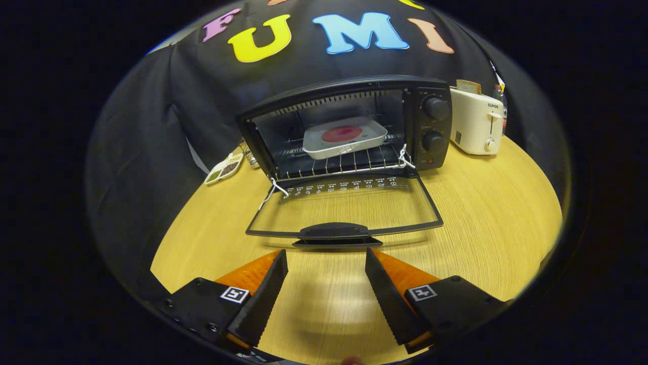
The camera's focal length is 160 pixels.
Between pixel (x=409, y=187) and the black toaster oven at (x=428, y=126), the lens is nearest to the black toaster oven at (x=428, y=126).
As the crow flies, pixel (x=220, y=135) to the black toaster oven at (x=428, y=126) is 92.4 cm.
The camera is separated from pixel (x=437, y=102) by 15.5 cm.
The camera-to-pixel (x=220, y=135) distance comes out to 70.6 cm.
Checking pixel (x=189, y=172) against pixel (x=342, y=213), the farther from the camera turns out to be pixel (x=189, y=172).
